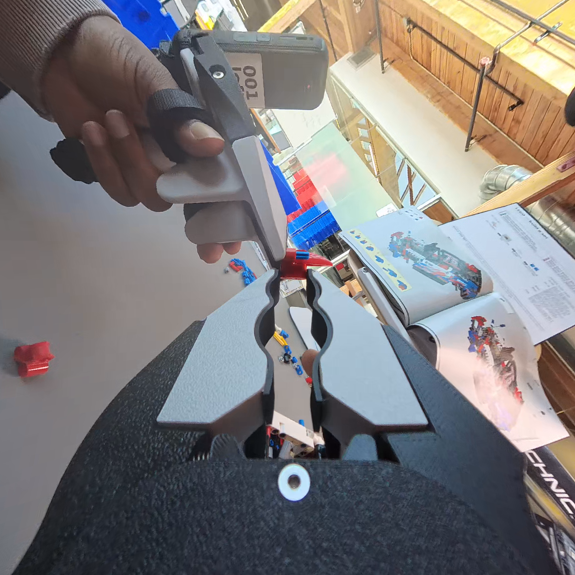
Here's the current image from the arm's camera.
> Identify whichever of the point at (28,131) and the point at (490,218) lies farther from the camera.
the point at (490,218)
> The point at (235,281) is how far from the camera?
38.9 centimeters
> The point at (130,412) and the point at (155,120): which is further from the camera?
the point at (155,120)
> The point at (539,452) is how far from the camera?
39.4 centimeters
